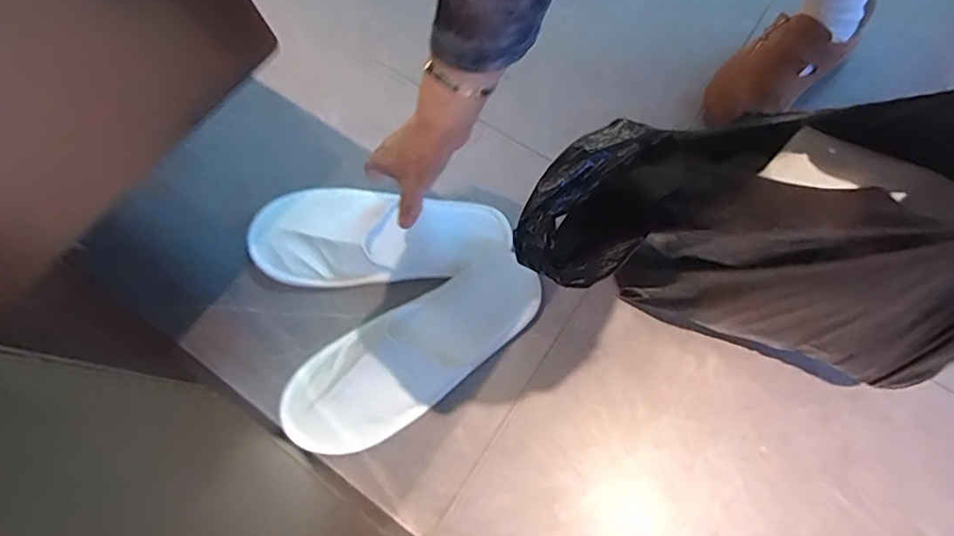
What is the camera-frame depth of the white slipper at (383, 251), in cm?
63.4
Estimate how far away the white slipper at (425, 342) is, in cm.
57.7
